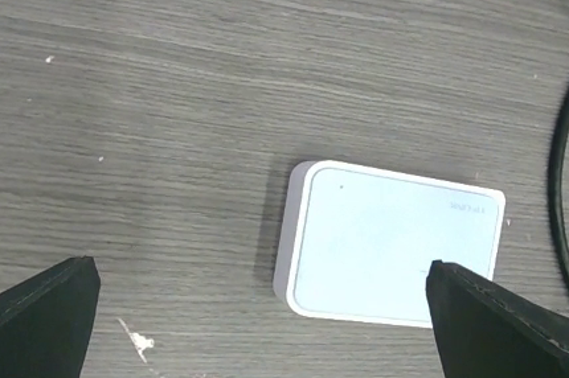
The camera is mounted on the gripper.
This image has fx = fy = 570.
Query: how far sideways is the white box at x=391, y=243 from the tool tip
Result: My estimate is 0.058 metres to the right.
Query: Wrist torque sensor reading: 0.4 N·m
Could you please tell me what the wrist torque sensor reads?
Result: 0.4 N·m
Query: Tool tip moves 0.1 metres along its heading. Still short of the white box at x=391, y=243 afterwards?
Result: nope
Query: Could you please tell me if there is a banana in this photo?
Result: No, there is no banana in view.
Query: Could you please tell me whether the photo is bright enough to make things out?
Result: Yes, the scene is lit well enough to see things clearly.
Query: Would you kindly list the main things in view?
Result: White rounded box, black cable, two dark gripper fingers, grey wood-grain surface
